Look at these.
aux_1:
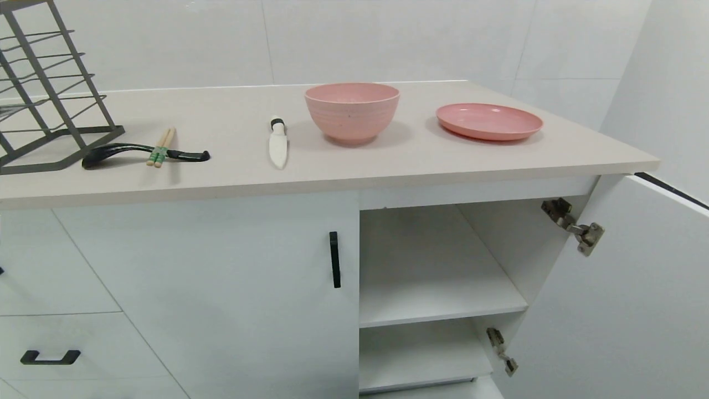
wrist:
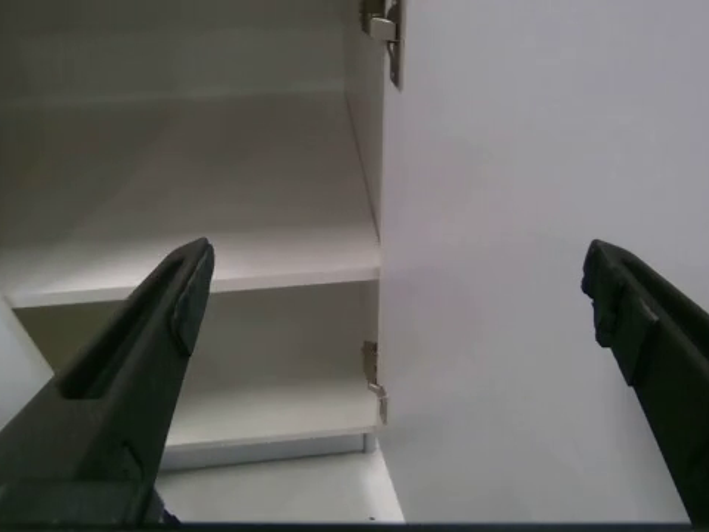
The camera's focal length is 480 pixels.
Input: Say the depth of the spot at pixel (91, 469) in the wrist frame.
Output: 7.1 cm.
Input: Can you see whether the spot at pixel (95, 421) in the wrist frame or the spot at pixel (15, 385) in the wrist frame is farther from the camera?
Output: The spot at pixel (15, 385) in the wrist frame.
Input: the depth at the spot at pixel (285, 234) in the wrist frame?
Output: 51.7 cm.
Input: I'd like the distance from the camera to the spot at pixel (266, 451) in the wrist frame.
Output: 73.2 cm.
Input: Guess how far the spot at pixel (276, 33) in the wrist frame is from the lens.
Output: 71.3 cm.
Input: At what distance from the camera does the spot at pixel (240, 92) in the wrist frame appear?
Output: 76.4 cm.
